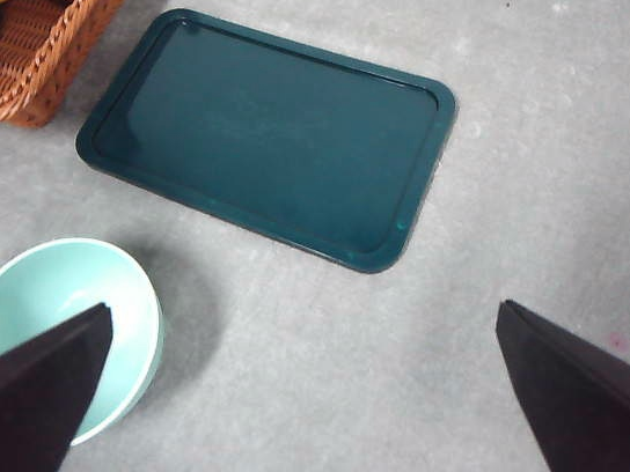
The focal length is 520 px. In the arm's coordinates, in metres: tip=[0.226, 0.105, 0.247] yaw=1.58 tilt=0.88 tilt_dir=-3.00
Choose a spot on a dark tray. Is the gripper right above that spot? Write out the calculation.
Dark tray: pixel (271, 137)
Where the gripper would land: (359, 419)
Gap right in the image ≈ -0.059 m
Gap up in the image ≈ 0.202 m
Image right, in the arm's axes = (cos(yaw), sin(yaw)) = (cos(1.58), sin(1.58)) = (-0.009, 1.000)
Image up, in the arm's axes = (-sin(yaw), cos(yaw)) = (-1.000, -0.009)
Move = gap right × image right + gap up × image up = -0.059 × (-0.009, 1.000) + 0.202 × (-1.000, -0.009) = (-0.201, -0.061) m
Target = tip + move = (0.226, 0.105) + (-0.201, -0.061) = (0.025, 0.044) m
Length of the move = √((-0.201)² + (-0.061)²) = 0.210 m
Lined up (within 0.02 m)? 0.210 ≥ 0.02, so no
